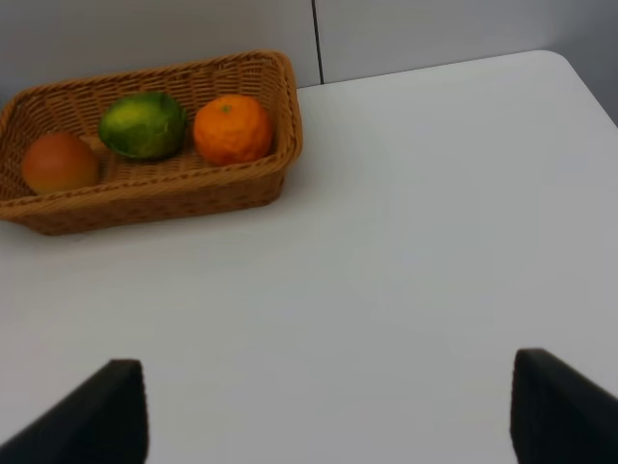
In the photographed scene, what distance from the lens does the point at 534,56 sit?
26.67 inches

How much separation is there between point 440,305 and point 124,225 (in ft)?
1.010

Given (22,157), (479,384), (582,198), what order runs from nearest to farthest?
(479,384) < (582,198) < (22,157)

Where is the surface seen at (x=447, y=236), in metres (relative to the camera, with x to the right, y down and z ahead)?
(0.120, 0.000, 0.502)

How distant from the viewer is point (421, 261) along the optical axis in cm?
48.6

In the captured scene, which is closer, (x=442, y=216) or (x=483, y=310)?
(x=483, y=310)

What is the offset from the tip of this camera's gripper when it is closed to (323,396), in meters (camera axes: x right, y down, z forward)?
(0.006, 0.083, 0.292)

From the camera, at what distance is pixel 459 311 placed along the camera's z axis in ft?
1.466

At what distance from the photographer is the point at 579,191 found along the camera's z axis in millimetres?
518

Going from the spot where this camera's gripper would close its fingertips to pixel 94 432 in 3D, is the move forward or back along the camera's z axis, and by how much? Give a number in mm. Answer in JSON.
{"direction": "back", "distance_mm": 24}

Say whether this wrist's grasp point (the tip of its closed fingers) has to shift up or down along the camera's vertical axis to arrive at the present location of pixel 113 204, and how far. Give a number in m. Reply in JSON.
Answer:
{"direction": "up", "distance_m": 0.058}

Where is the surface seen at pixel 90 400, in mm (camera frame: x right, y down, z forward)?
(-36, 27, 98)

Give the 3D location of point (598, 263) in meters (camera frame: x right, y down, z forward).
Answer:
(0.228, 0.021, 0.461)

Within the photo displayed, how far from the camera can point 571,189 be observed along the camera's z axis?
52.1 cm

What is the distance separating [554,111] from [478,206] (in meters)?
0.164

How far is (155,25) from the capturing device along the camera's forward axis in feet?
2.063

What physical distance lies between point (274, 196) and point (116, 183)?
0.143m

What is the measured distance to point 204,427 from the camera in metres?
0.407

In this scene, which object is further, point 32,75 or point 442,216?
point 32,75

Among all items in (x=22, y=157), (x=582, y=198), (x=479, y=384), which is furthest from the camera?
(x=22, y=157)

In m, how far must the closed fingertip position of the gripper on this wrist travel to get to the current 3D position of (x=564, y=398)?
0.044

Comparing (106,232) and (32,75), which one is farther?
(32,75)

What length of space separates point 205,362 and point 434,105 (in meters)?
0.374

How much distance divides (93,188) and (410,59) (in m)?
0.394

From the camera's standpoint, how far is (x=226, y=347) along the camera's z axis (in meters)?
0.451

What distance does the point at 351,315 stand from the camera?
457 millimetres

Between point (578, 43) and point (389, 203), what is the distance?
0.343 metres
